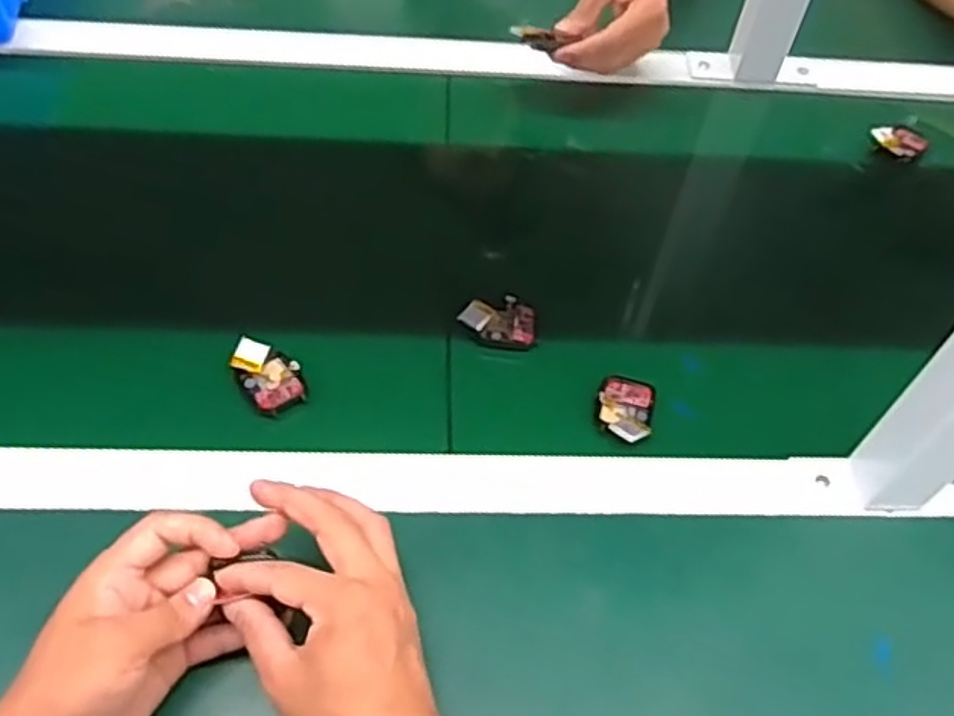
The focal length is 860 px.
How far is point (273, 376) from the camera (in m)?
0.561
